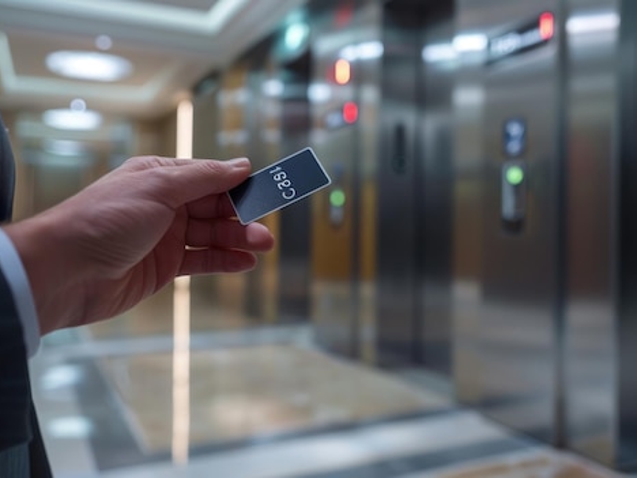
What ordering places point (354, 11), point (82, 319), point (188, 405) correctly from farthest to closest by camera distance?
point (354, 11) → point (188, 405) → point (82, 319)

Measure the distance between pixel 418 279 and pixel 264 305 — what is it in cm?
251

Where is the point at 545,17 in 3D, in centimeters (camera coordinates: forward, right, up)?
(253, 100, 98)

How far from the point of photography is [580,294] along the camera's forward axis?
239 centimetres

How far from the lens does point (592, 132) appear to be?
234cm

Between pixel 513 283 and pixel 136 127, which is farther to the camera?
pixel 136 127

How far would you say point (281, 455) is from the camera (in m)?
2.36

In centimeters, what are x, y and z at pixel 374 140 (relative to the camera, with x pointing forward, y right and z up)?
(405, 40, 70)

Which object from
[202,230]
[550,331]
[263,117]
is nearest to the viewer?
[202,230]

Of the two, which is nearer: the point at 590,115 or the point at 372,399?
the point at 590,115

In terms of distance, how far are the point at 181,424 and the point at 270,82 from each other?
411 centimetres

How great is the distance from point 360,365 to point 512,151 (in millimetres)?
2010

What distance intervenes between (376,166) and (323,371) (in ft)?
4.86

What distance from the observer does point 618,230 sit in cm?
223

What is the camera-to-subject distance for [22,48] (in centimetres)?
673

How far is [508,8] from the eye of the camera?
2757 millimetres

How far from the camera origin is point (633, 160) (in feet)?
7.43

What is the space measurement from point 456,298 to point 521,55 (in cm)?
130

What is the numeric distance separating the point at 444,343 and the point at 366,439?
1446 mm

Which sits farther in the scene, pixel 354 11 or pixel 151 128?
pixel 151 128

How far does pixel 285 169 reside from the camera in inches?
31.4

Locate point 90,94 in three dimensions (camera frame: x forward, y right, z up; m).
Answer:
(9.35, -3.79, 2.39)

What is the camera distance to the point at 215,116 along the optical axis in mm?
7195
